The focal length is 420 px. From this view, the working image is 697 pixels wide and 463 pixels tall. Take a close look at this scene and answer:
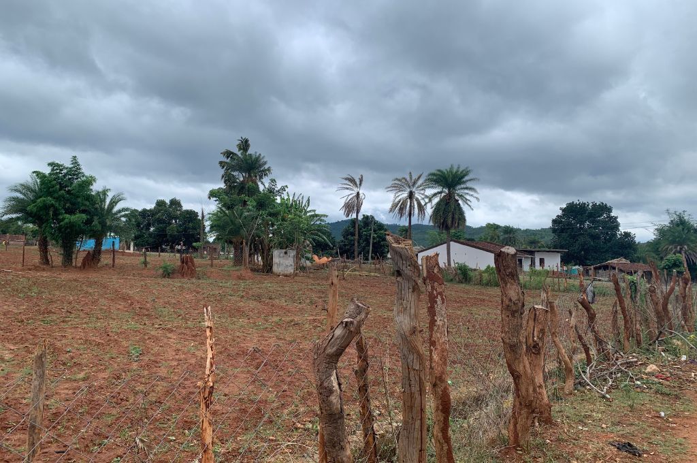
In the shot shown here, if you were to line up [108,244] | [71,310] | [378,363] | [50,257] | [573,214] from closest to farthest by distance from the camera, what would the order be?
[378,363]
[71,310]
[50,257]
[108,244]
[573,214]

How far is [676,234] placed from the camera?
175ft

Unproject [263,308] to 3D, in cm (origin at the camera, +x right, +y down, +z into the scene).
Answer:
(-240, 215, 1170)

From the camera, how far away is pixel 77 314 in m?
9.04

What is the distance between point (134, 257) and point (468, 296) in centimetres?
2985

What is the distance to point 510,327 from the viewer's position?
3.26 meters

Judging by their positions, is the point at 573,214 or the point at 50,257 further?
the point at 573,214

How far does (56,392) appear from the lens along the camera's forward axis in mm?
4535

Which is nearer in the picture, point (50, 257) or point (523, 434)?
point (523, 434)

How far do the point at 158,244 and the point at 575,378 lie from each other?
2265 inches

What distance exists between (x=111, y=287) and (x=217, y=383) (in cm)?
1116

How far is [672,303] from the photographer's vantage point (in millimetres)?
9039

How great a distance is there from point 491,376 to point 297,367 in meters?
2.55

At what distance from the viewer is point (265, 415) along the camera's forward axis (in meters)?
4.16

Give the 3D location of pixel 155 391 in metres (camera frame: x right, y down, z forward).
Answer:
(-2.23, 1.85, 4.82)

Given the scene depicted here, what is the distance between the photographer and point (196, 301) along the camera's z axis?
40.5ft

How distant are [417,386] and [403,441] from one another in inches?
14.4

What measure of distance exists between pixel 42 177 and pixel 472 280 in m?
23.9

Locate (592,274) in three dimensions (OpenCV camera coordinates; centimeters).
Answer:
(1224, 213, 2092)

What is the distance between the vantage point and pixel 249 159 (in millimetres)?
40344

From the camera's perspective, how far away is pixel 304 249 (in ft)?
89.0

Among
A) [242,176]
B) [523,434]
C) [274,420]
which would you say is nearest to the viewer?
[523,434]

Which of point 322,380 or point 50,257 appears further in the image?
point 50,257
